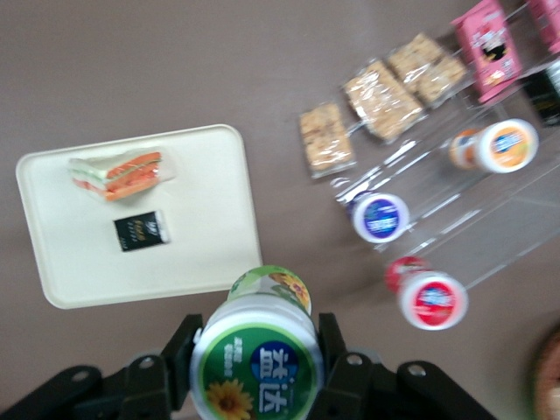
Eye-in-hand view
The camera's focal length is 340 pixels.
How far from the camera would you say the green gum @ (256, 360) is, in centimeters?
12.8
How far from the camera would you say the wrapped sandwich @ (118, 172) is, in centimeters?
47.0
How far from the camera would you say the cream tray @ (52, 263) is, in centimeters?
57.7
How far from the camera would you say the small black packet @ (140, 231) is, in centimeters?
53.4
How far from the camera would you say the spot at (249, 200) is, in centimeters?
54.5
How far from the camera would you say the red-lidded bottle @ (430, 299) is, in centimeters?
31.6
